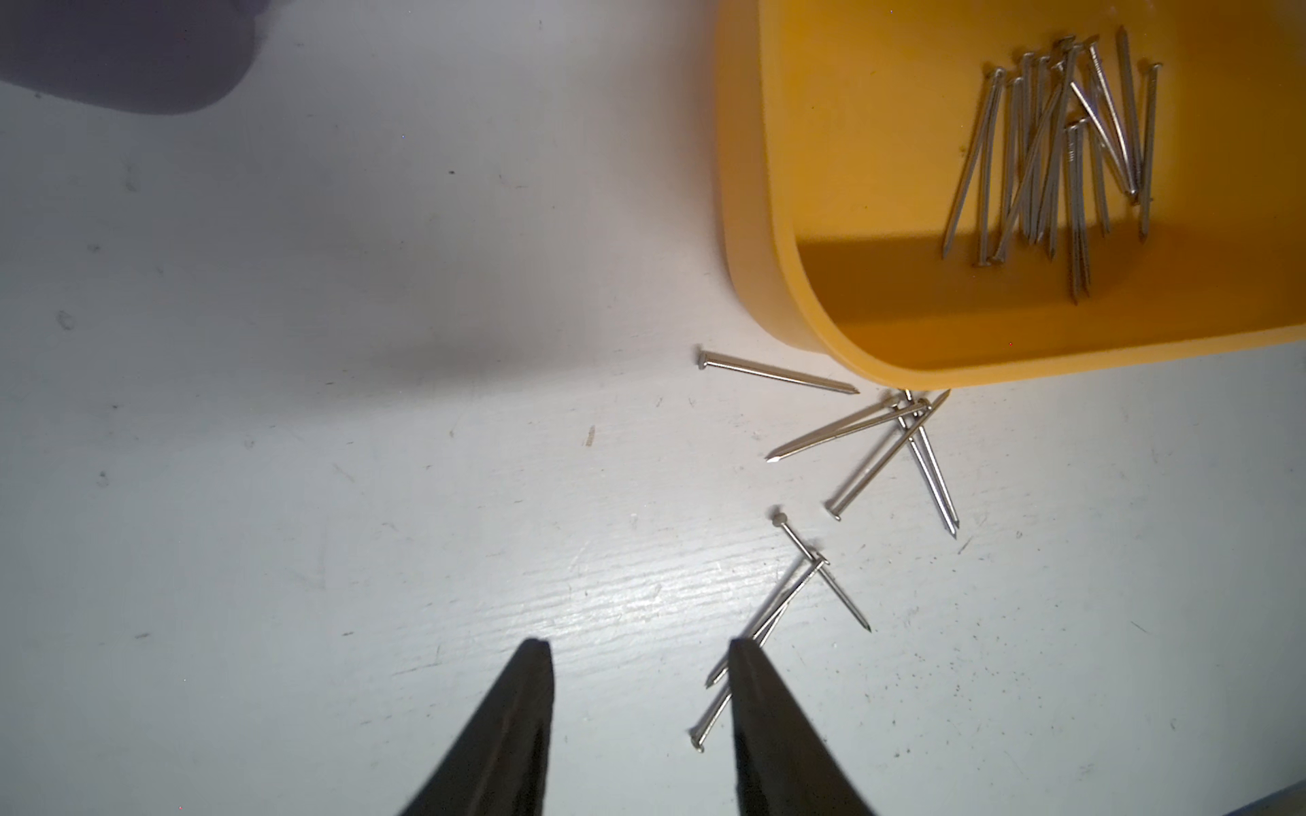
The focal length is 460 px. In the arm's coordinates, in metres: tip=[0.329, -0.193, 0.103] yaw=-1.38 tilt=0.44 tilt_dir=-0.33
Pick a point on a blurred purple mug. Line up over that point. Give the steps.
Blurred purple mug: at (120, 57)
Spot straight below the gripper: (595, 513)
Error right in the picture ≈ -0.110 m
Error up in the picture ≈ 0.122 m
Picture right, in the arm's axes = (cos(yaw), sin(yaw)) = (cos(-1.38), sin(-1.38)) = (0.190, -0.982)
Picture up, in the arm's axes = (-sin(yaw), cos(yaw)) = (0.982, 0.190)
Move = error right × picture right + error up × picture up = -0.110 × (0.190, -0.982) + 0.122 × (0.982, 0.190) = (0.099, 0.131) m
Goal = tip + move = (0.329, -0.193) + (0.099, 0.131) = (0.428, -0.062) m
Length of the move = √(0.099² + 0.131²) = 0.164 m
Lined up to begin with (within 0.02 m)? 0.164 ≥ 0.02, so no
